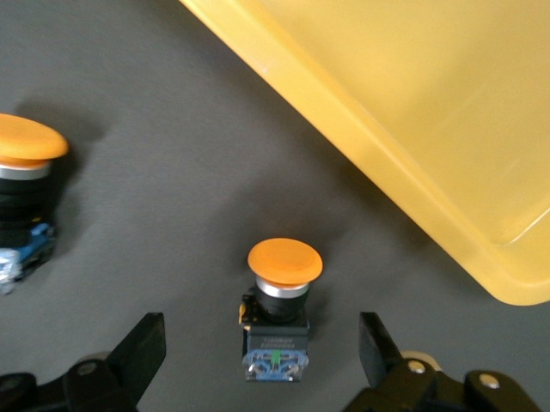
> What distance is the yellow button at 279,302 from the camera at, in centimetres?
around 17 centimetres
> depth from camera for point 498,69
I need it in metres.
around 0.17 metres
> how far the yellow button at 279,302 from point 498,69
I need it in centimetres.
around 17 centimetres
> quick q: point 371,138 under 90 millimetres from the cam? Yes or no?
no
